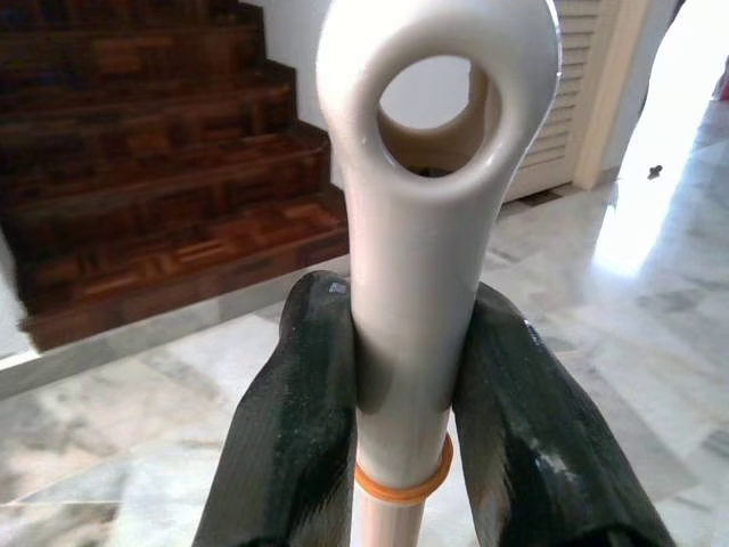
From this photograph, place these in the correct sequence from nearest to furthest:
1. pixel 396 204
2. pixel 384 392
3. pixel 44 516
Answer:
pixel 396 204, pixel 384 392, pixel 44 516

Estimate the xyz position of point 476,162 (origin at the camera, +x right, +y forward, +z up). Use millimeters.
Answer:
(14, 61, 15)

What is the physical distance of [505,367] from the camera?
70mm

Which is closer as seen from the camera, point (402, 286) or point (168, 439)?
point (402, 286)

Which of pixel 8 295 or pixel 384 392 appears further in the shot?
pixel 8 295

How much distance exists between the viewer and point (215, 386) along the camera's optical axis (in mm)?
1041

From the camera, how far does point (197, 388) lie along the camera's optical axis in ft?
3.403

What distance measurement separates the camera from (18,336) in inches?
38.17

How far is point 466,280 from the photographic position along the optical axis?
7.0cm

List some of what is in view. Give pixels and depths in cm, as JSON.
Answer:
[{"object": "broom handle", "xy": [423, 274], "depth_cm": 6.6}]

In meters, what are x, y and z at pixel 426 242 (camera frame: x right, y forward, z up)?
(0.008, 0.063, 0.004)

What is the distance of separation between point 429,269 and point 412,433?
4.1 cm

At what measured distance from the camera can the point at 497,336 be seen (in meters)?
0.076

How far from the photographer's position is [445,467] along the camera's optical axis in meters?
0.107

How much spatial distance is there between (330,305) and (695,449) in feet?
3.695

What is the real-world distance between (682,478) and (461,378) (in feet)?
3.441

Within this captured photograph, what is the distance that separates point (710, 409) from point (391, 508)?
46.64 inches

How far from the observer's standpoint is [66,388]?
3.394ft
